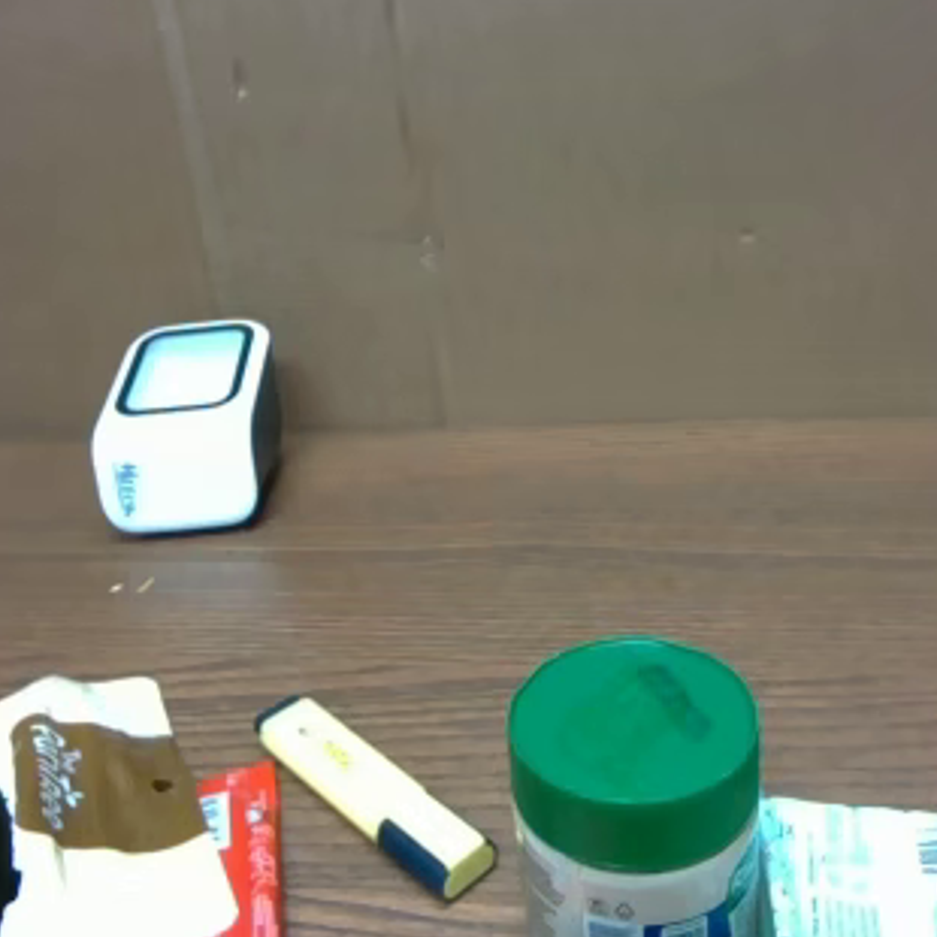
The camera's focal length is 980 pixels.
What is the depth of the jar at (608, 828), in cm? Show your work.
True span ≈ 5.8 cm
Opposite edges: (518, 828), (754, 828)
Span in pixels = 754 − 518 = 236 px
Depth = focal length × true span / span in pixels = 980 × 5.8 / 236 = 24.1 cm
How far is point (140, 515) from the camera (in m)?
0.54
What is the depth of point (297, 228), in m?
0.62
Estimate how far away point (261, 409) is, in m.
0.56
